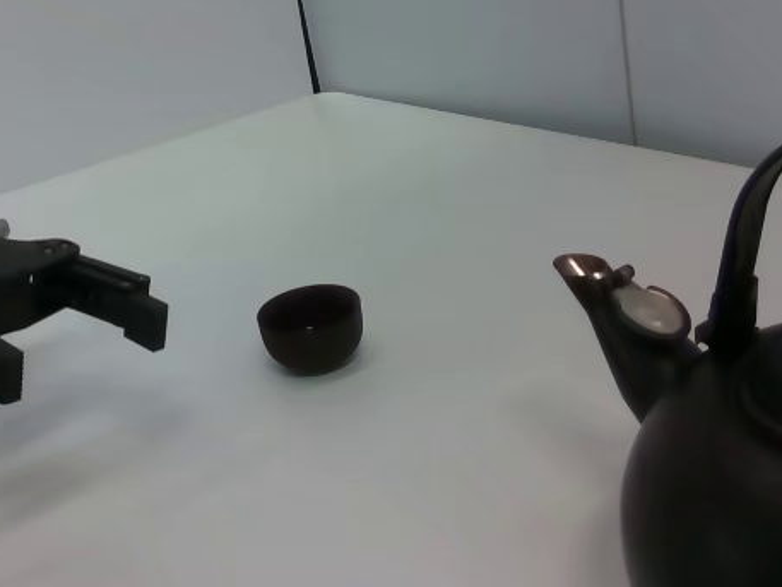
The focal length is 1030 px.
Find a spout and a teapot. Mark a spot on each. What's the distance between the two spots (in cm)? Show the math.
Spout: at (640, 322), depth ≈ 30.8 cm
Teapot: at (702, 493), depth ≈ 25.0 cm
Difference across the image ≈ 3.4 cm
Depth difference = 30.8 - 25.0 = 5.8 cm
Total distance = sqrt(difference across the image^2 + depth difference^2) = sqrt(3.4^2 + 5.8^2) = 6.7 cm
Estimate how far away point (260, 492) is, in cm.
41.2
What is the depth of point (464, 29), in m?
0.854
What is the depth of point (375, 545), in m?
0.368
